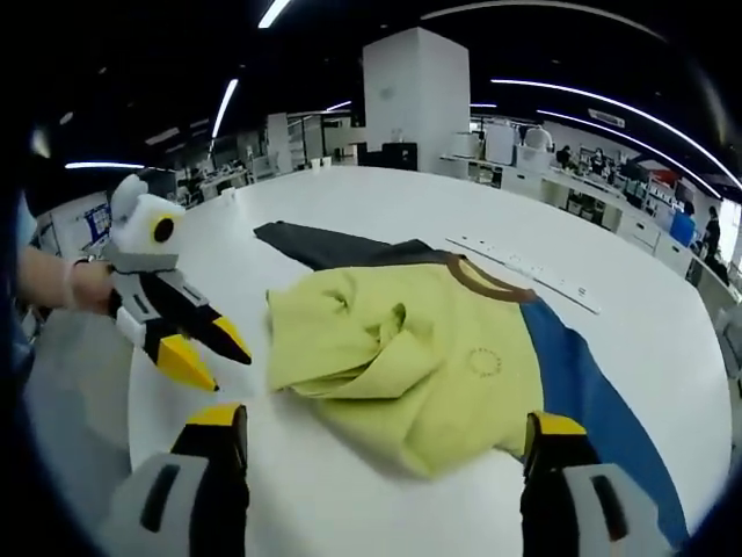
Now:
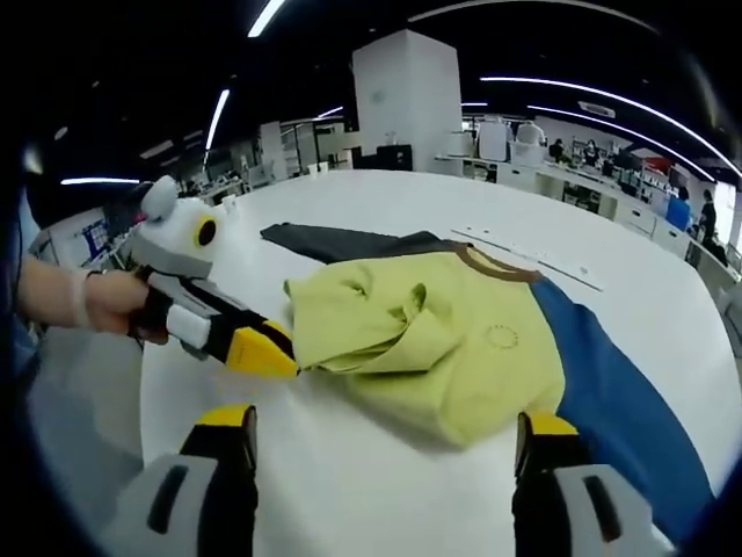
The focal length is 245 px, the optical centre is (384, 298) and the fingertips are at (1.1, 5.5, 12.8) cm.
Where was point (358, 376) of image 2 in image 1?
[329, 401]
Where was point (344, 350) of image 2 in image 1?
[316, 373]
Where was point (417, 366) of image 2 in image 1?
[387, 393]
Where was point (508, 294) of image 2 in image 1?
[496, 314]
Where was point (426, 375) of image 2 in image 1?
[397, 402]
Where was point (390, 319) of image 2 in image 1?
[366, 339]
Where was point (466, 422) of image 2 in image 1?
[435, 454]
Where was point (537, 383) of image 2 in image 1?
[514, 415]
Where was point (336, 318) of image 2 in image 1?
[313, 333]
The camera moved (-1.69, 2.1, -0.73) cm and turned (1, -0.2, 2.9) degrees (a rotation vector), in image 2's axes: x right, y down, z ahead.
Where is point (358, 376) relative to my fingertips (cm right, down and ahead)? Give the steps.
Match in image 1: (329, 401)
Lens distortion: too large to triangulate
Depth by eye ≈ 17.2 cm
Right of the camera ≈ -1.9 cm
Down from the camera ≈ 5.7 cm
Offset = (right, down, depth) - fingertips = (-1.9, 5.7, 17.2) - (1.1, 5.5, 12.8) = (-3.0, 0.2, 4.4) cm
Between the fingers? no
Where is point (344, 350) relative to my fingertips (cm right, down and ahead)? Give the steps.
Match in image 1: (316, 373)
Lens distortion: too large to triangulate
Depth by eye ≈ 17.0 cm
Right of the camera ≈ -2.9 cm
Down from the camera ≈ 3.7 cm
Offset = (right, down, depth) - fingertips = (-2.9, 3.7, 17.0) - (1.1, 5.5, 12.8) = (-4.0, -1.8, 4.2) cm
Between the fingers? no
